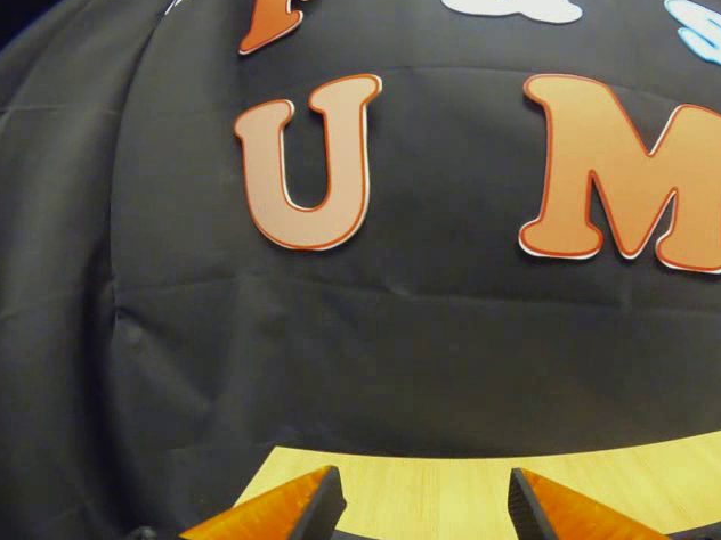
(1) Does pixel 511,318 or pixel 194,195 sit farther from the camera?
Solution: pixel 194,195
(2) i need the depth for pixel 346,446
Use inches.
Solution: 23.8
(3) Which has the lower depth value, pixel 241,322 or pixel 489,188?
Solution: pixel 489,188
